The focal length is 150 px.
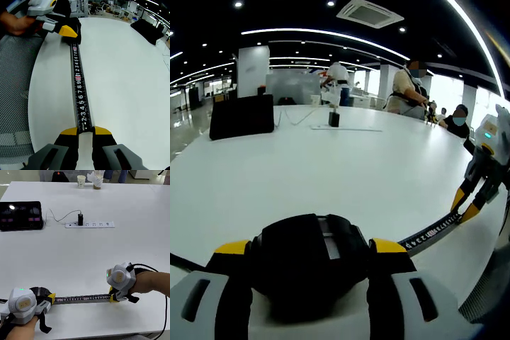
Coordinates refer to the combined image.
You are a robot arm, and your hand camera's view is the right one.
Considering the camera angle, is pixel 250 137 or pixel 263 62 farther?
pixel 263 62

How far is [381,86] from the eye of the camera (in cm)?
522.2

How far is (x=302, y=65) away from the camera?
4951 mm

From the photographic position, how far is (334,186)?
26.2 centimetres

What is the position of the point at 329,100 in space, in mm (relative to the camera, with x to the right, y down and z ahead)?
(-62, -485, 965)

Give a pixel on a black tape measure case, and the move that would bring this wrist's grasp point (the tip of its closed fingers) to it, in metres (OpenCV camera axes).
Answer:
(307, 254), offset (0.001, -0.018, -0.048)

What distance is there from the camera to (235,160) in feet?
0.94

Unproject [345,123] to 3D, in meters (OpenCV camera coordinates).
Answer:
(0.028, -0.211, 0.664)

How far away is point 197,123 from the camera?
2.75m

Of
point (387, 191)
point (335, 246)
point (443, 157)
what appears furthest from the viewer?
point (443, 157)

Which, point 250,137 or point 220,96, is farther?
point 220,96

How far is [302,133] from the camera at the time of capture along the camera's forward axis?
476 millimetres

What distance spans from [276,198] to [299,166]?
0.10 m

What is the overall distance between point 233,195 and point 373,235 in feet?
0.73

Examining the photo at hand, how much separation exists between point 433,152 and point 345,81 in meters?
2.34

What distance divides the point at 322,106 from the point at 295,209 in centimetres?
99.2

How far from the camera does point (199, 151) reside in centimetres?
29.8

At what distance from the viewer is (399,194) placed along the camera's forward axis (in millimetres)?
269
